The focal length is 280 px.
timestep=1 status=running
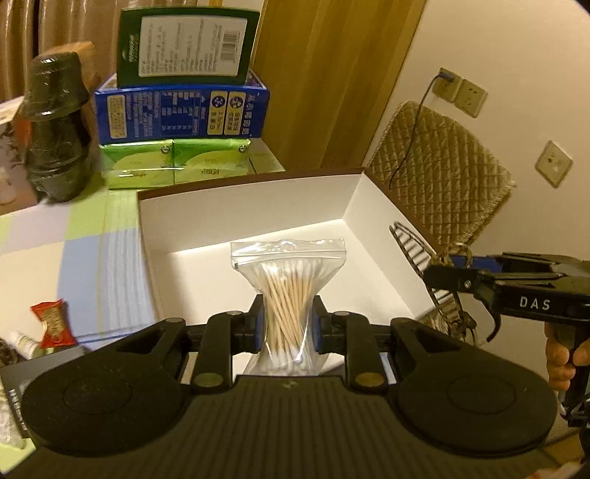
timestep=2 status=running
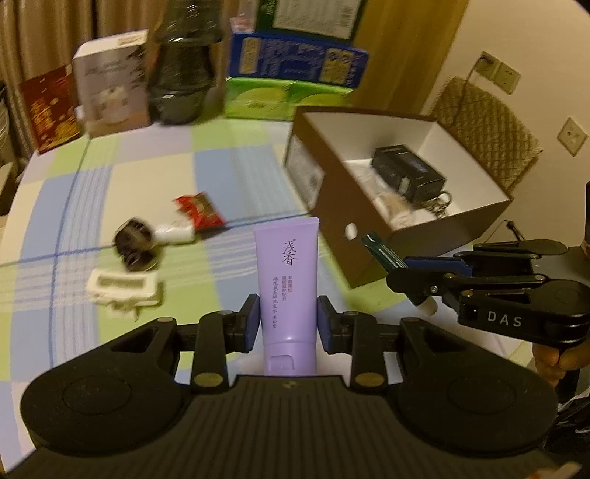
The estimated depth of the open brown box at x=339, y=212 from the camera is 13 in.
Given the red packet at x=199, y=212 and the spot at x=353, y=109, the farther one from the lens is the spot at x=353, y=109.
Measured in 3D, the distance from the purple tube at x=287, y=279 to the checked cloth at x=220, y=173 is 13 in.
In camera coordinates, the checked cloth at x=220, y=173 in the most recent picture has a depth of 17 in.
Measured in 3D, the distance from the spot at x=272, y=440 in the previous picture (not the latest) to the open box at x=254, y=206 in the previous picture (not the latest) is 14 in.
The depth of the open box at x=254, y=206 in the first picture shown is 15 in.
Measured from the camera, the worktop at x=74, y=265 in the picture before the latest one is 12 in away.
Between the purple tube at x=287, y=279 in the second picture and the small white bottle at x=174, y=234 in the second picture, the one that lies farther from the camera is the small white bottle.
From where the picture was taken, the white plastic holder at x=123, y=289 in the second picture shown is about 10 in away.
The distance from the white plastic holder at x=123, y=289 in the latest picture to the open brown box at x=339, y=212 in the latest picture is 10 in.
